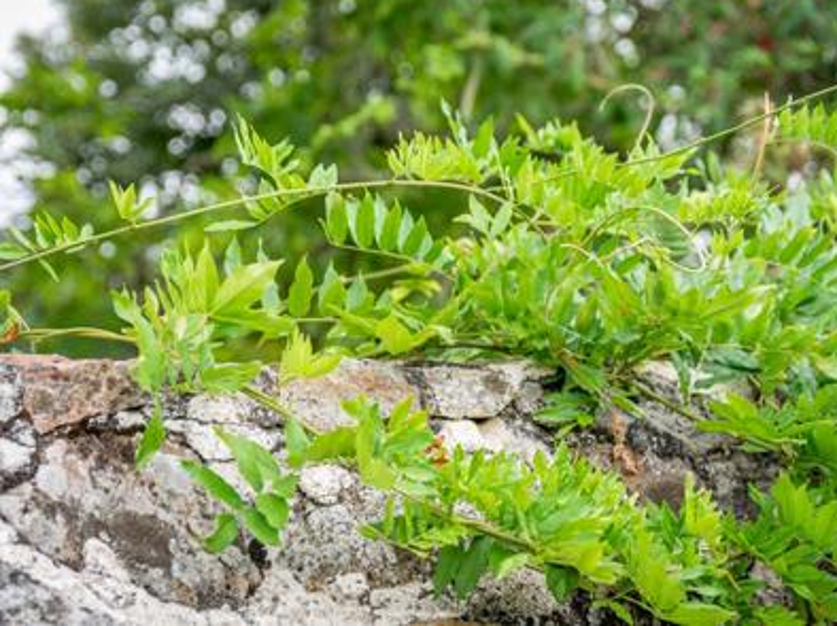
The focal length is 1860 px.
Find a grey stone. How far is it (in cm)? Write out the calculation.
Position in the image: (474, 389)
Edges: (423, 395), (549, 374)
Apparent size = √((549 − 423)² + (395 − 374)²) = 128 px
Real size ≈ 12.2 cm
Distance from the camera = focal length × real size ÷ apparent size = 1860 × 12.2 ÷ 128 = 177.3 cm
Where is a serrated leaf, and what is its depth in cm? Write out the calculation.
Position in the image: (213, 484)
Edges: (181, 461), (243, 508)
Apparent size = √((243 − 181)² + (508 − 461)²) = 78 px
Real size ≈ 6.2 cm
Distance from the camera = focal length × real size ÷ apparent size = 1860 × 6.2 ÷ 78 = 147.8 cm
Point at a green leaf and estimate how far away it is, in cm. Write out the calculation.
Position in the image: (245, 287)
Edges: (211, 310), (281, 262)
Apparent size = √((281 − 211)² + (310 − 262)²) = 85 px
Real size ≈ 7.0 cm
Distance from the camera = focal length × real size ÷ apparent size = 1860 × 7.0 ÷ 85 = 153.2 cm
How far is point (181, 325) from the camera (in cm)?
148.9
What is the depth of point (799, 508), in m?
1.652
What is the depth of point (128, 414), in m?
1.592
